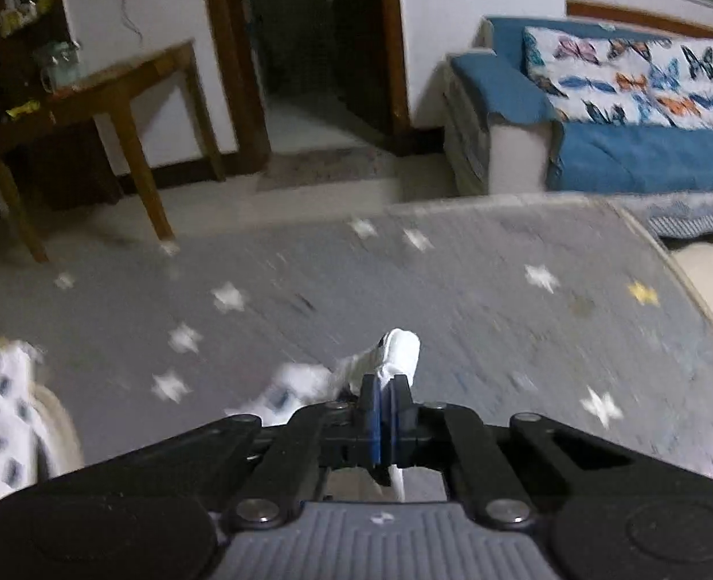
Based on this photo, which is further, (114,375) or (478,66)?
(478,66)

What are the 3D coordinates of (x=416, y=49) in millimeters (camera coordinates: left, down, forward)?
(-262, -1092, 1700)

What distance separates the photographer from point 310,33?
128.40 inches

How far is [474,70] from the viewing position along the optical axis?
1.28 metres

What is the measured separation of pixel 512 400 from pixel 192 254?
31.9cm

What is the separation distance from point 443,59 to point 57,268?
1824mm

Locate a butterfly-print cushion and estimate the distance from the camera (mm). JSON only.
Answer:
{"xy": [635, 80], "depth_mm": 1391}

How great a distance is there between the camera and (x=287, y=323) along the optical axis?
310mm

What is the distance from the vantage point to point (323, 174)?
6.650 feet

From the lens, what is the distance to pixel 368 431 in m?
0.10

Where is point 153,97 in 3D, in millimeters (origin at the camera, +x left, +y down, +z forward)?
(1052, -971, 1847)

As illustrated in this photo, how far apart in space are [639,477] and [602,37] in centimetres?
203.1

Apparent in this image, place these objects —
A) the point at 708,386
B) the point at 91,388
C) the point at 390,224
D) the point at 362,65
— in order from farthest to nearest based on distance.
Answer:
1. the point at 362,65
2. the point at 390,224
3. the point at 91,388
4. the point at 708,386

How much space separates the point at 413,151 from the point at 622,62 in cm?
112.1

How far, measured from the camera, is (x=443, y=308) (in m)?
0.30

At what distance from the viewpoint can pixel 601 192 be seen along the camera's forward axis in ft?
3.76

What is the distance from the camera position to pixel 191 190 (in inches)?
82.68

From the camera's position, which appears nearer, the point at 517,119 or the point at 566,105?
the point at 517,119
